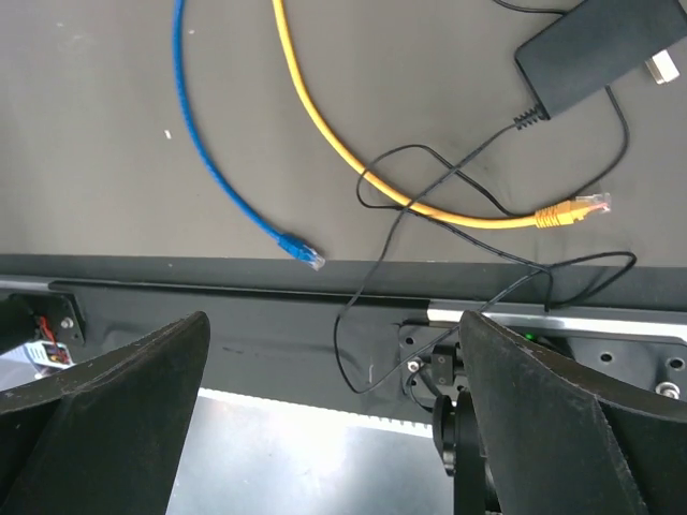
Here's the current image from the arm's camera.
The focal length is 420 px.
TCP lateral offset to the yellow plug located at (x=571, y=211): right: 146 mm
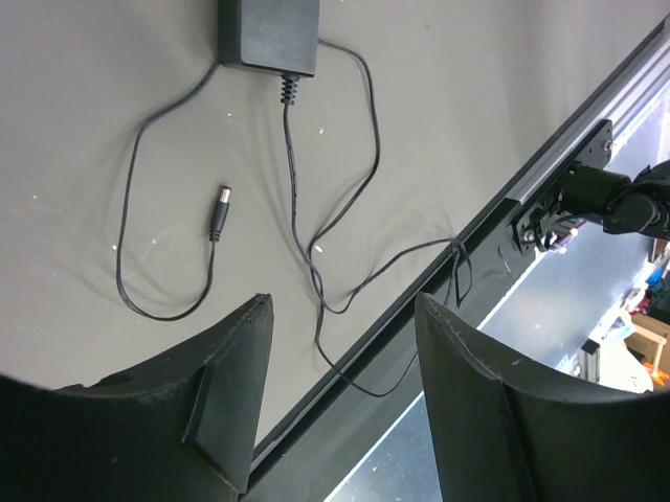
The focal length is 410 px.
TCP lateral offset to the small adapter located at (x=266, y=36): left: 39 mm
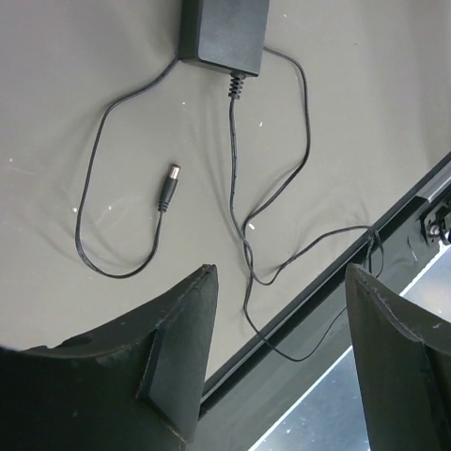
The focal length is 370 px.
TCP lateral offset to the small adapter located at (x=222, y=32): left: 35 mm
